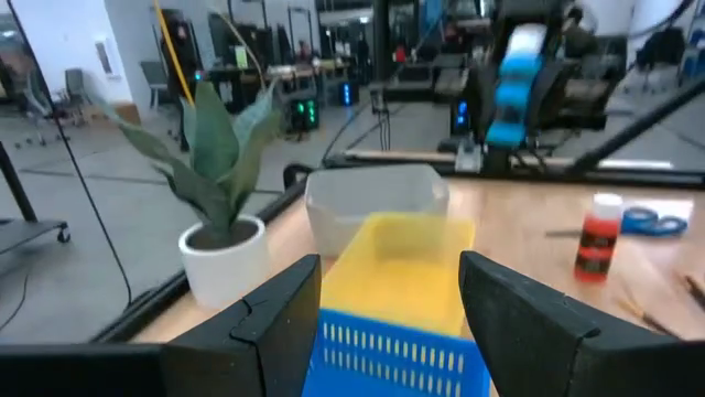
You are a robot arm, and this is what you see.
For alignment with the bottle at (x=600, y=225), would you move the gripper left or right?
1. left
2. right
2

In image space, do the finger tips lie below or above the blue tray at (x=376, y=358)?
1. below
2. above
2

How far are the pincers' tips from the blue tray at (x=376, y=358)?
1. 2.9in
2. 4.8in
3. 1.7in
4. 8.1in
4

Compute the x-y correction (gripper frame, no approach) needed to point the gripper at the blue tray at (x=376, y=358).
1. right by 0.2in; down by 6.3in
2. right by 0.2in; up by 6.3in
1

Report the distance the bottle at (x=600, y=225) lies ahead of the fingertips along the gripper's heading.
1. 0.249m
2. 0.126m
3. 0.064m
1

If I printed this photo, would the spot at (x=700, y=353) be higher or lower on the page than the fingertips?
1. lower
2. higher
1

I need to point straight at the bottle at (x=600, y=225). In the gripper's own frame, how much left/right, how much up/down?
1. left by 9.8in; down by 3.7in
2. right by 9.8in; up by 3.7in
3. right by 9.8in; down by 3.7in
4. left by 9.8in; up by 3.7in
3

